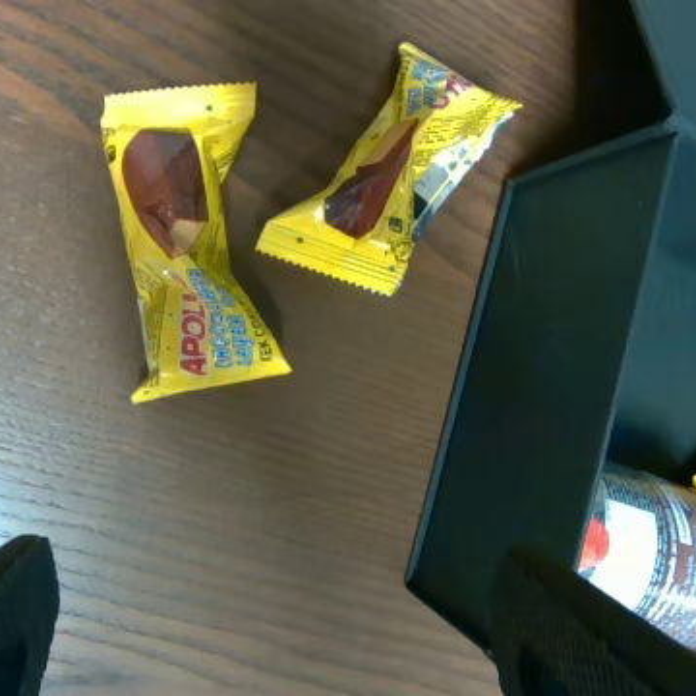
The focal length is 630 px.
Query: Side offset from my fingertips to the red can at (679, 551)? (in centimeters) Just the number. Use signs: + is right.
Result: 14.3
Query: Looking through the wrist camera, do I go up or down to face the packet at (173, 128) head-on?
Result: up
Query: can u tell if the packet at (173, 128) is left or right of gripper
Result: left
Query: At what distance from the camera does the packet at (173, 128) appear? (in centimeters) Just the number.
Result: 20.8
Query: distance from camera to the red can at (679, 551)? (in centimeters) Just the number.
Result: 21.6
